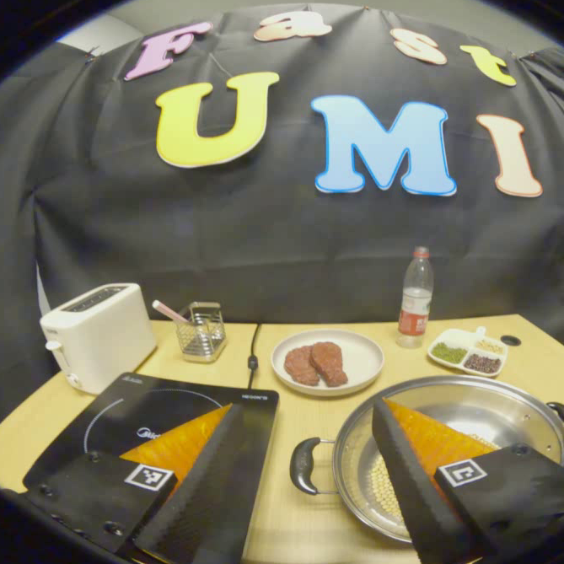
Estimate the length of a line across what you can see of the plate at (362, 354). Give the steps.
True span ≈ 21.9 cm
Opposite edges: (271, 362), (383, 362)
Span in the image = 383 - 271 = 112 px
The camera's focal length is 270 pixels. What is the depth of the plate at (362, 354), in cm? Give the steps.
Distance = focal length · true span / span in the image = 270 · 21.9 / 112 = 52.8 cm
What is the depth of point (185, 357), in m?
0.540
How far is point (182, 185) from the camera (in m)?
0.605
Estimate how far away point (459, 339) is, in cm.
54.2
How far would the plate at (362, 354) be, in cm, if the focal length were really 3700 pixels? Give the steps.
Distance = focal length · true span / span in the image = 3700 · 21.9 / 112 = 723.5 cm
